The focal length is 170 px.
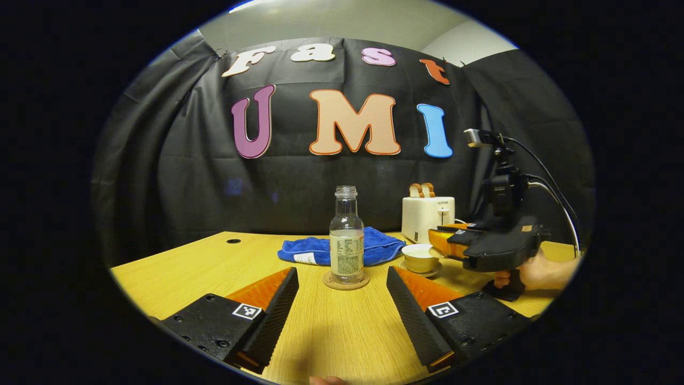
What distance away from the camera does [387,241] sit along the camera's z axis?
438 millimetres

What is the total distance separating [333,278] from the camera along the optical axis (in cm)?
29.6

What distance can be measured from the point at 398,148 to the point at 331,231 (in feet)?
1.586

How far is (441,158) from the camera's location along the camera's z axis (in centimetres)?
62.8

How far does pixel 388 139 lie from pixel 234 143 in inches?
24.12

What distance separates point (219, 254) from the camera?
38.3 cm

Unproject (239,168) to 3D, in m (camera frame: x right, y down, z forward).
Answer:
(-0.404, -0.118, 0.579)

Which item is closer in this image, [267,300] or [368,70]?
[267,300]

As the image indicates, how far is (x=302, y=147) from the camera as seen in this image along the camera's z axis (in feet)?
1.907

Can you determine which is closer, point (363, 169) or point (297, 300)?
point (297, 300)

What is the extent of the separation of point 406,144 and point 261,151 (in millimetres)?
544

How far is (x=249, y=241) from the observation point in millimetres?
528

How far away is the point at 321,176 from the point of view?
60.7 cm

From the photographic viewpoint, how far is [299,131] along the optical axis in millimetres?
571

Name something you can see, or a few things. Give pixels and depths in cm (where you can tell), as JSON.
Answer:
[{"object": "teacup", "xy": [421, 256], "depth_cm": 27.8}, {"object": "round cork coaster", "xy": [346, 286], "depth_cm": 27.5}, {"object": "blue towel", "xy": [373, 249], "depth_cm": 40.2}, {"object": "uncapped water bottle", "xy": [347, 240]}, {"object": "white toaster", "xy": [427, 217], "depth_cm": 43.4}]

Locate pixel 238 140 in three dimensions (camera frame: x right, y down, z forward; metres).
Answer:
(-0.412, -0.247, 0.556)

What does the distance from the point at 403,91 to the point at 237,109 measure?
0.716 metres

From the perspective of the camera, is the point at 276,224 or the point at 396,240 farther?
the point at 276,224
